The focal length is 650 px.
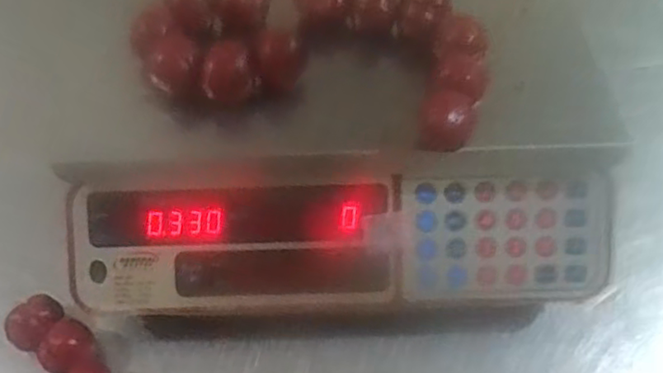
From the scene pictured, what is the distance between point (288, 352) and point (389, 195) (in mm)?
130

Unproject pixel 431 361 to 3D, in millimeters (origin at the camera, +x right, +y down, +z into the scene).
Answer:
(67, 117, 445)

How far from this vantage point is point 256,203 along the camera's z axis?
421 millimetres

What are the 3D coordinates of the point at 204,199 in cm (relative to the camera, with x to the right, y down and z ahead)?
(-8.3, 0.8, 42.0)

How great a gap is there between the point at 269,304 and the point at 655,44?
1.421ft

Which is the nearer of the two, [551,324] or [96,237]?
[96,237]

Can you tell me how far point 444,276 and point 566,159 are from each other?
0.340ft

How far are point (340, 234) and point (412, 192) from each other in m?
0.05

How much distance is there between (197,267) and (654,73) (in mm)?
435

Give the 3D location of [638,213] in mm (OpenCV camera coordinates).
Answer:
(230, 20, 509)

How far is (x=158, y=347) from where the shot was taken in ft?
1.48

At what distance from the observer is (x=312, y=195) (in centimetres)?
41.9

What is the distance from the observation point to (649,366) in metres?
0.45

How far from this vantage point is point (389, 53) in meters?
0.47

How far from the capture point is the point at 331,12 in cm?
43.9

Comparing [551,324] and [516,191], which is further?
[551,324]

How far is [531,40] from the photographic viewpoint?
17.62 inches

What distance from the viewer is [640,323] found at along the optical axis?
464 mm

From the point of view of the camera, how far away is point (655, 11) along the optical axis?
2.068 feet

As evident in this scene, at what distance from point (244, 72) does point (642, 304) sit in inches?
12.56
